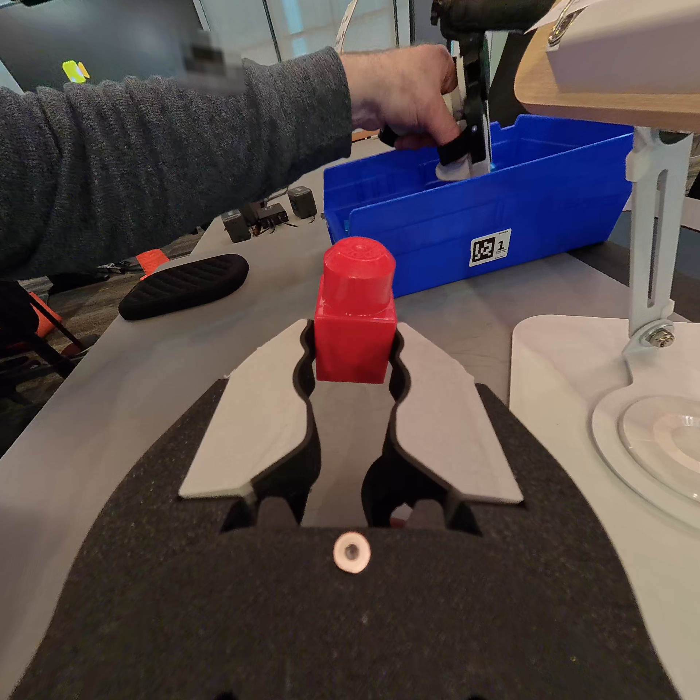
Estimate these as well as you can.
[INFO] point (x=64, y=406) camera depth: 298 mm
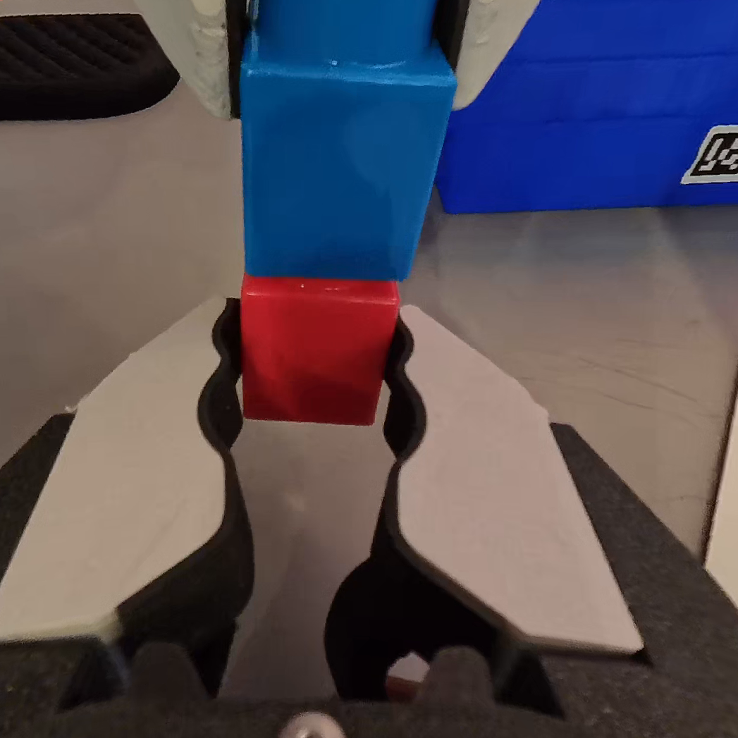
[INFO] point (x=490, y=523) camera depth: 78 mm
